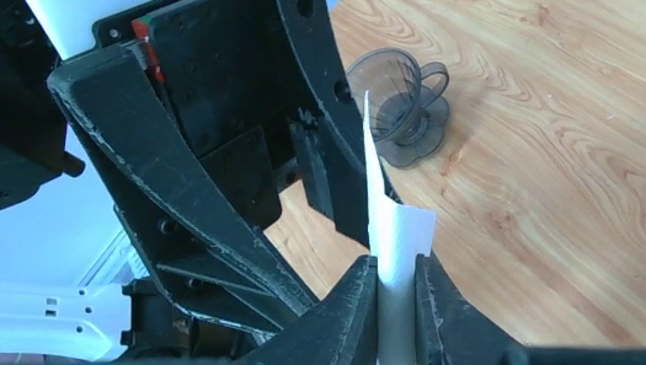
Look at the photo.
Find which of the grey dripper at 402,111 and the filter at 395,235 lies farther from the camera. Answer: the grey dripper
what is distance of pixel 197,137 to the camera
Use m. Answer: 0.19m
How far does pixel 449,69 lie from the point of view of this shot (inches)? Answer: 23in
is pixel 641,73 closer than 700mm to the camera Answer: yes
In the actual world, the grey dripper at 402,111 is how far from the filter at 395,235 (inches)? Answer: 17in
